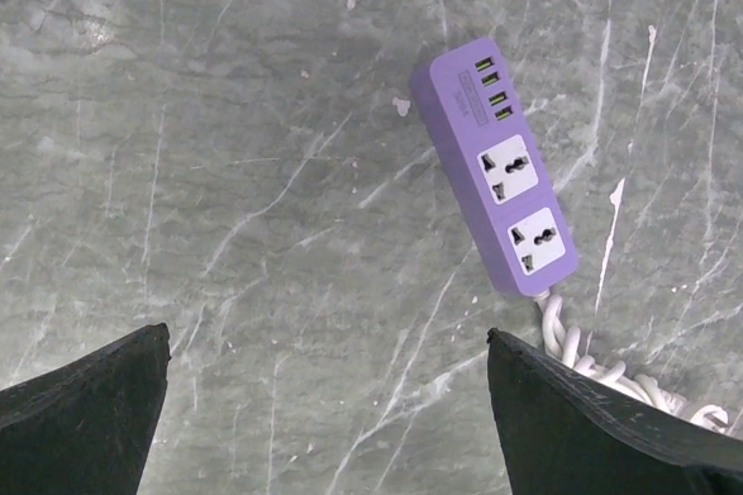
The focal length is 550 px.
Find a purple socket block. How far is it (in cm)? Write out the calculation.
Position in the image: (460, 84)
Opposite edges: (447, 52), (548, 288)
Span in the image = sqrt((548 - 447)^2 + (288 - 52)^2) = 257 px
Real span ≈ 15.9 cm
Distance = focal length * real span / span in the image = 550 * 15.9 / 257 = 34.0 cm
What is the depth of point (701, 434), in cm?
8.2
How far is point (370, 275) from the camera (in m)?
0.348
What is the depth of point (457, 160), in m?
0.336
